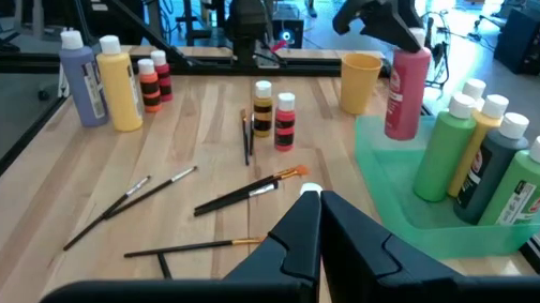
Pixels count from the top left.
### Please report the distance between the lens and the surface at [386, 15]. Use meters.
0.429 meters

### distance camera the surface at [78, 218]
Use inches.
18.2 inches

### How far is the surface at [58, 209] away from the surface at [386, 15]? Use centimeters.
49.9 centimeters

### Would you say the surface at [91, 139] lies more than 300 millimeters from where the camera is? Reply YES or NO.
YES

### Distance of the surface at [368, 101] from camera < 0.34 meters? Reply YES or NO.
NO

